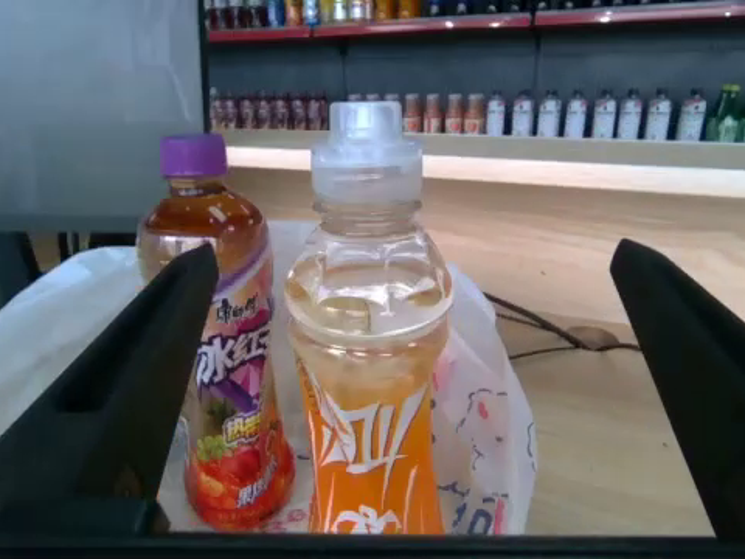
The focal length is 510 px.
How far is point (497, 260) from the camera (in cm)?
53.2
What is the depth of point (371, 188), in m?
0.172
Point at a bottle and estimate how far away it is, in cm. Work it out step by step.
Pixel: (368, 289)
Opposite edges: (291, 318), (446, 318)
Span in the image = 446 − 291 = 155 px
Actual span ≈ 5.5 cm
Distance from the camera = focal length × actual span / span in the image = 510 × 5.5 / 155 = 18.1 cm
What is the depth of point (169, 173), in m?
0.236
